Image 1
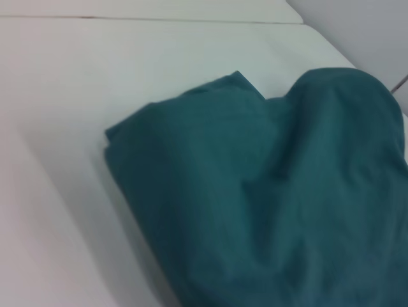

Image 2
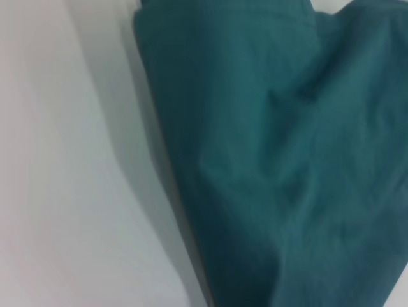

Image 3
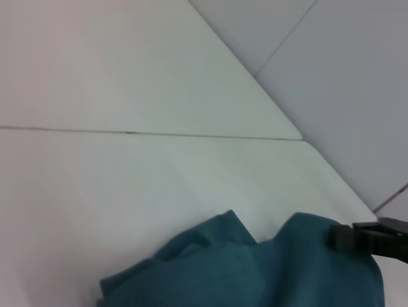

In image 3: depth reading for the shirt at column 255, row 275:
31.6 cm
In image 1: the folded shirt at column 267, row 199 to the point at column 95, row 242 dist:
11.0 cm
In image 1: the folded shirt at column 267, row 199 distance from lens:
25.2 cm
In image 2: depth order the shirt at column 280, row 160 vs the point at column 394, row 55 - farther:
the point at column 394, row 55
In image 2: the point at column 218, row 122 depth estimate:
19.9 cm
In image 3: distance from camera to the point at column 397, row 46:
70.3 cm
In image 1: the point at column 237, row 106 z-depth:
26.8 cm
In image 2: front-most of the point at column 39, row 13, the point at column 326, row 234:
the point at column 39, row 13
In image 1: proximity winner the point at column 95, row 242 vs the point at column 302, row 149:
the point at column 95, row 242
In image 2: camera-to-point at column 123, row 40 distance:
22.7 cm
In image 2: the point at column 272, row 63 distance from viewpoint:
23.5 cm
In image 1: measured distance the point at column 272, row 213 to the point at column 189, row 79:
17.9 cm
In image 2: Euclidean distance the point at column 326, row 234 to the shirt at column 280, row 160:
6.2 cm
